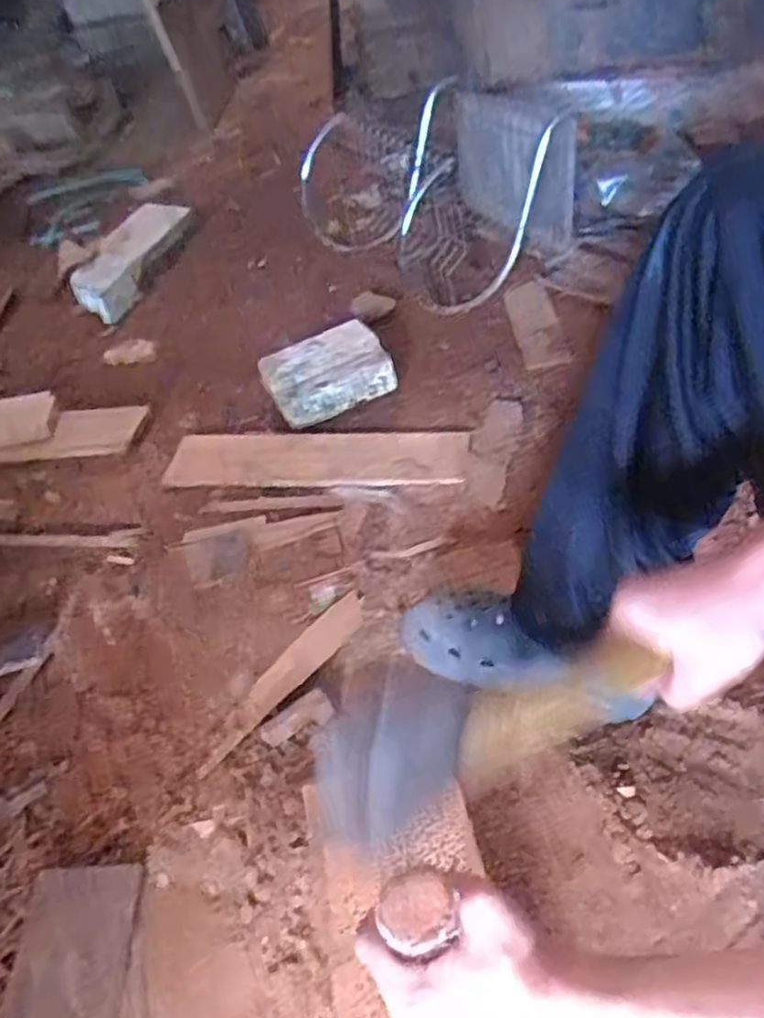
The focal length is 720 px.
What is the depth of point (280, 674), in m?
0.751
